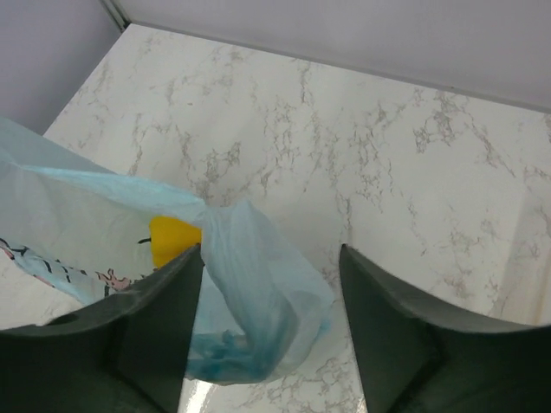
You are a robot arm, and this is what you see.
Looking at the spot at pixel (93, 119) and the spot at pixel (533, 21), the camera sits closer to the spot at pixel (533, 21).
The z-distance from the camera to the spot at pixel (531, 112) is 0.55 meters.
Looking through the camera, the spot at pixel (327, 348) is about 0.47 meters away.
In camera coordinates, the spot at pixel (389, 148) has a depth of 0.57 meters.
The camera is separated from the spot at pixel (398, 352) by 0.08 meters.
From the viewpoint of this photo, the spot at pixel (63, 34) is 0.75 meters away.
